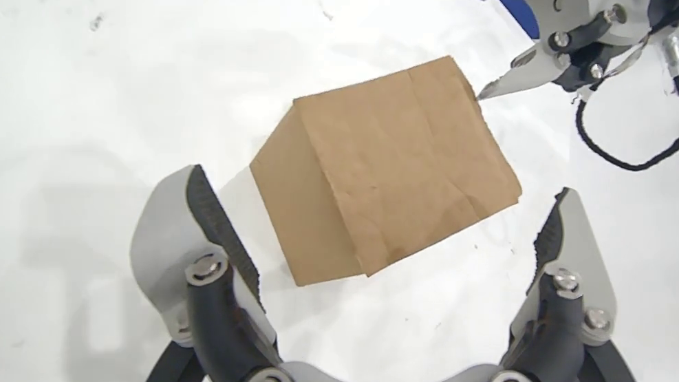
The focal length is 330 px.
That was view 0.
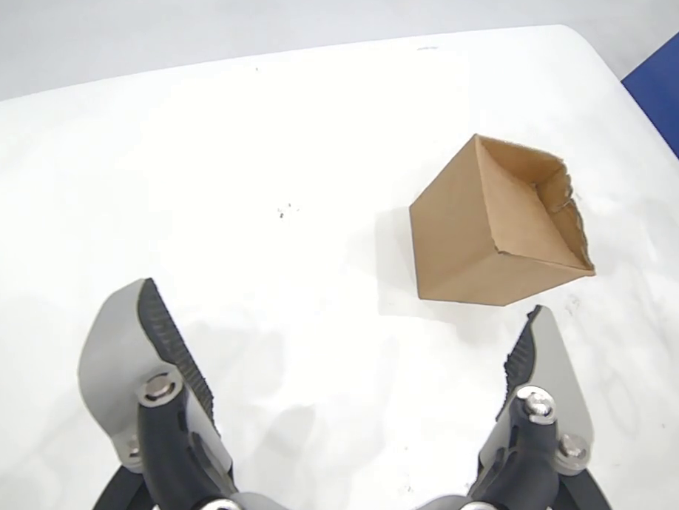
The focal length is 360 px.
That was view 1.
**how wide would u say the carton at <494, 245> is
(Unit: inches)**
about 4.4 inches

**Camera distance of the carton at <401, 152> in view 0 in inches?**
about 5.8 inches

